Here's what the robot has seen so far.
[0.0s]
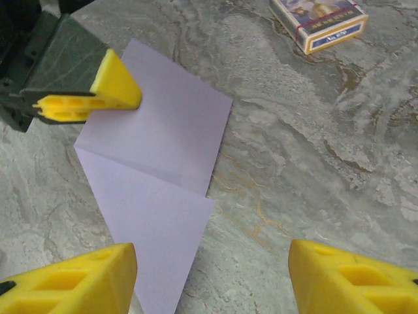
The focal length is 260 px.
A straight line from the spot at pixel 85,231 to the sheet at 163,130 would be 10.6 cm long.
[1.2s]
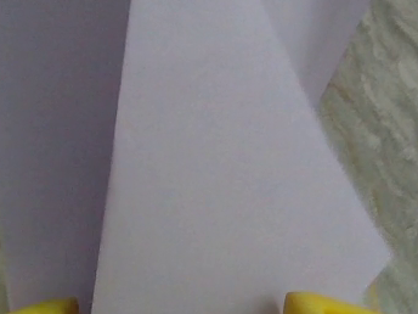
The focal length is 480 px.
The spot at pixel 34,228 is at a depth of 10.4 cm.
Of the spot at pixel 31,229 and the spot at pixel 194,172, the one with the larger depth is the spot at pixel 31,229.
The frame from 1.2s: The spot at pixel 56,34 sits 11.6 cm from the camera.
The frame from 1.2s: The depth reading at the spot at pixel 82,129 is 11.1 cm.
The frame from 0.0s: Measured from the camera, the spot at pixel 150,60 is 19.8 cm away.
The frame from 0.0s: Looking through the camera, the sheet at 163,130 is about 19.0 cm away.
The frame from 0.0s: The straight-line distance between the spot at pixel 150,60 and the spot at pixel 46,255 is 17.8 cm.
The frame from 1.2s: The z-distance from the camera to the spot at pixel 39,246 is 10.3 cm.
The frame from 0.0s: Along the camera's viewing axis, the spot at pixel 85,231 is 20.8 cm out.
